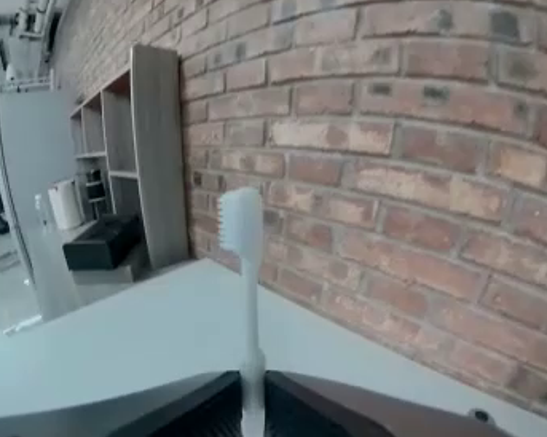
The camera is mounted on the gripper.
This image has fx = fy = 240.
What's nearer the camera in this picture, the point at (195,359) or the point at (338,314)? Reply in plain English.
The closer one is the point at (195,359).
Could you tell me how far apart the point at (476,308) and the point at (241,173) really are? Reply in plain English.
roughly 0.493 m
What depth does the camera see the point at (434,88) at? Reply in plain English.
0.277 m, roughly.
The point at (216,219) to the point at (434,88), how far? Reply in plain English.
Close to 0.524 m.
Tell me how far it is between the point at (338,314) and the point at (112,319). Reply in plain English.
Just about 0.461 m.
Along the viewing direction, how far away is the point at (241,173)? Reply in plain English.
Approximately 0.526 m.
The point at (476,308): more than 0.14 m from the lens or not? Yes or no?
yes
